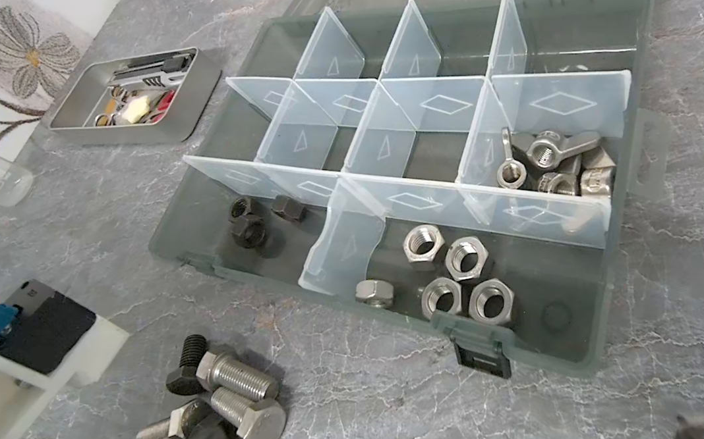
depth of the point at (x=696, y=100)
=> 218 millimeters
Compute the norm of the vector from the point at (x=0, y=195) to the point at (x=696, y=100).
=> 713 millimeters
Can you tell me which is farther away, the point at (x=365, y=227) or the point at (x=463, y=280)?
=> the point at (x=365, y=227)
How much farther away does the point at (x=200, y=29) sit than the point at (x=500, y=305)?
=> 338 millimeters
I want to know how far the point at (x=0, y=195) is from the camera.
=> 615 millimeters
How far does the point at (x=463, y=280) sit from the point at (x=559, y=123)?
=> 102 millimeters
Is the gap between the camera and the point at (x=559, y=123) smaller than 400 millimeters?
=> yes
